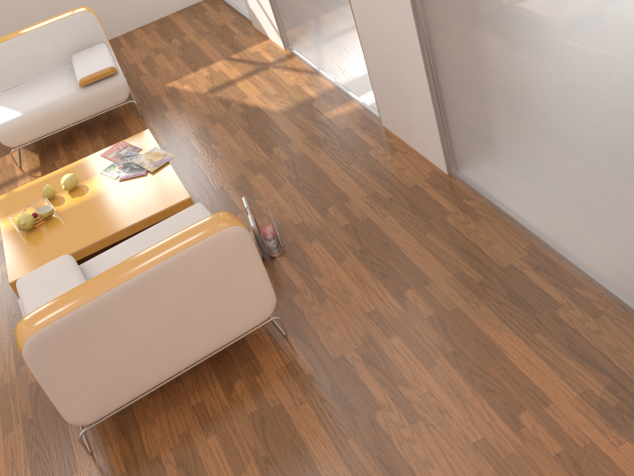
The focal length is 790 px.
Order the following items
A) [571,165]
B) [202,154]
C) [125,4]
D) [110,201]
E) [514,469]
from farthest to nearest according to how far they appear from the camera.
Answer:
[125,4] → [202,154] → [110,201] → [571,165] → [514,469]

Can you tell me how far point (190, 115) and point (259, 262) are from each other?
2.49m

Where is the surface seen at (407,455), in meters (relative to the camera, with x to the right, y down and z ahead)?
(0.31, 0.74, 2.71)

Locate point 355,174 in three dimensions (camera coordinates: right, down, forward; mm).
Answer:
(202, -334, 4150)

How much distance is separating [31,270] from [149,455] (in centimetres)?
142

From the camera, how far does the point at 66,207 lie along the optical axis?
14.5 feet

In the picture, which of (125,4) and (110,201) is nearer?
(110,201)

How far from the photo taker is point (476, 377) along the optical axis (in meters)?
2.89

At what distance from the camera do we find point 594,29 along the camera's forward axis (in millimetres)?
2343

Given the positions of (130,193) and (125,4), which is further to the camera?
(125,4)

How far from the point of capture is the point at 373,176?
13.4 ft

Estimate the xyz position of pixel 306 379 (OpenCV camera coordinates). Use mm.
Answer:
(-42, 551, 3111)

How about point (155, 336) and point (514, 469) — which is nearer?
point (514, 469)

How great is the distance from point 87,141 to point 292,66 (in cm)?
150

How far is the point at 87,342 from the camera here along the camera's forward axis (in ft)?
9.27

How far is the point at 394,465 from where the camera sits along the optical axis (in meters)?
2.70

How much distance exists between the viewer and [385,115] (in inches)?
172

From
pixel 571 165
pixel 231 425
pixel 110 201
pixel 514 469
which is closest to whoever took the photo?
pixel 514 469

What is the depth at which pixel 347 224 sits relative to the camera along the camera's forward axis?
3829 millimetres

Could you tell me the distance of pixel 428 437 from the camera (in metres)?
2.75

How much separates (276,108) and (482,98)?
6.64 feet

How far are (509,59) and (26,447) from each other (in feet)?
8.01

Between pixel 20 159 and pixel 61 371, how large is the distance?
9.98 ft
